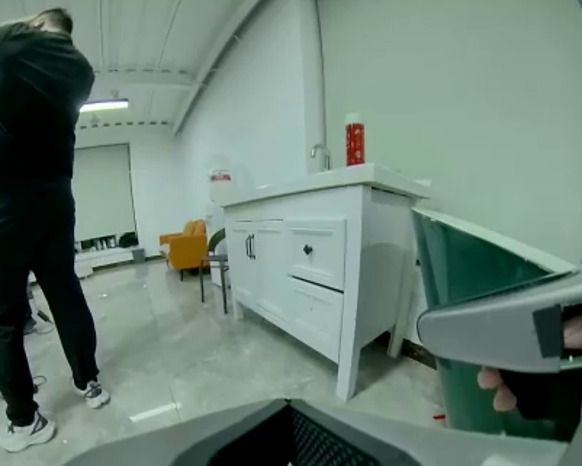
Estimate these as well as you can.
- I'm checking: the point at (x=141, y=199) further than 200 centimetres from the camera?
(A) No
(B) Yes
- (B) Yes
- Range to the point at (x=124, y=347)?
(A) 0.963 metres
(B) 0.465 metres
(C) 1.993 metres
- (A) 0.963 metres
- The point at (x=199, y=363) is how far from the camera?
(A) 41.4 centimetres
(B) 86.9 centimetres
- (B) 86.9 centimetres
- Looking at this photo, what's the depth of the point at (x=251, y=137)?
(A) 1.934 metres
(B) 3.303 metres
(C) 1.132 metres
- (A) 1.934 metres
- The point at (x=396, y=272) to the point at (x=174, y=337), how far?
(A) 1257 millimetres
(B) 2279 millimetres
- (A) 1257 millimetres
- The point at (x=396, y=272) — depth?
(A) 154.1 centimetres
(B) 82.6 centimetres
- (B) 82.6 centimetres
